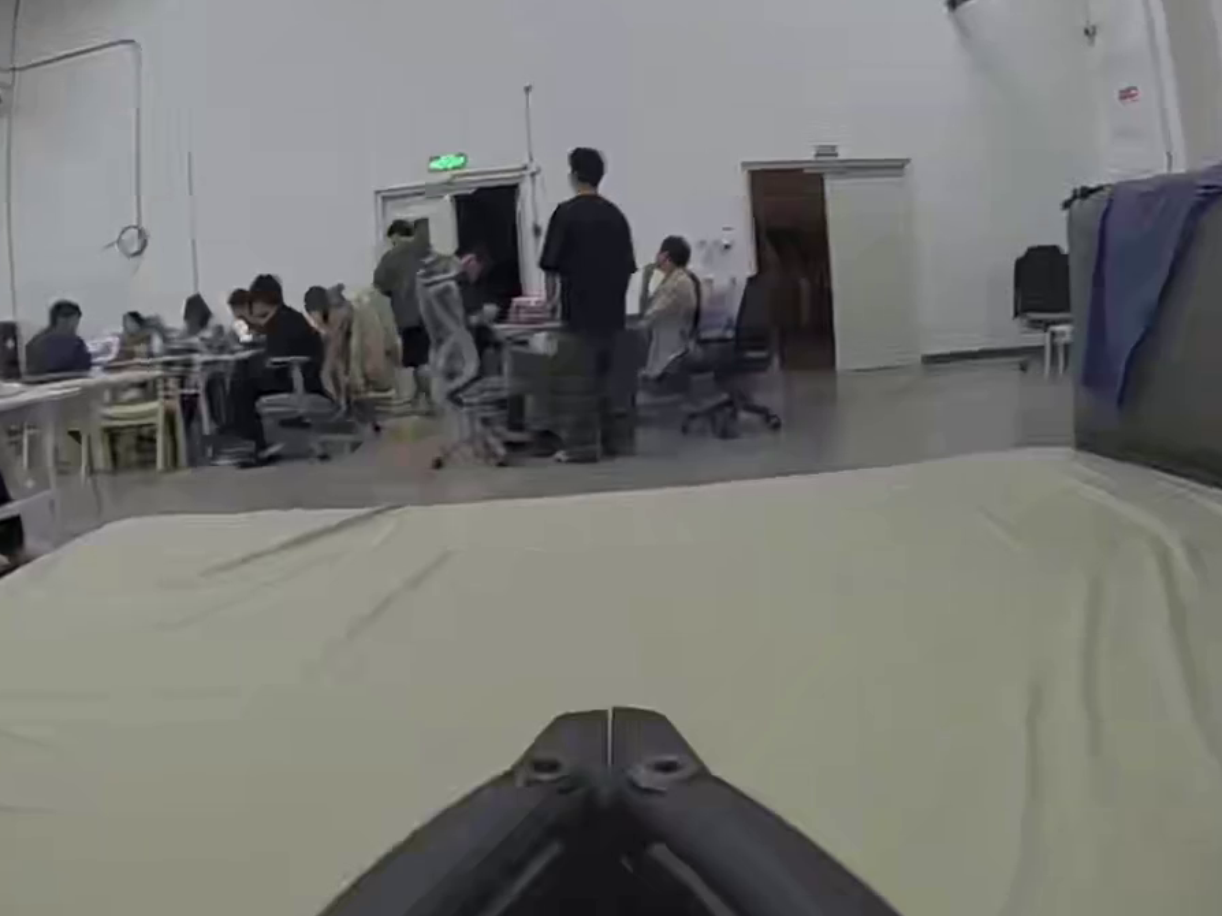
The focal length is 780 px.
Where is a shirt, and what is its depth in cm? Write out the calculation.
Pixel: (587, 235)
Opposite edges: (572, 330), (602, 197)
Size in the image = √((602 − 572)² + (330 − 197)²) = 136 px
Actual size ≈ 76.5 cm
Distance from the camera = focal length × actual size ÷ size in the image = 780 × 76.5 ÷ 136 = 438.8 cm
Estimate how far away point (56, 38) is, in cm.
681.5
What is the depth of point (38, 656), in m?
0.740
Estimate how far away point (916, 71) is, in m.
7.176
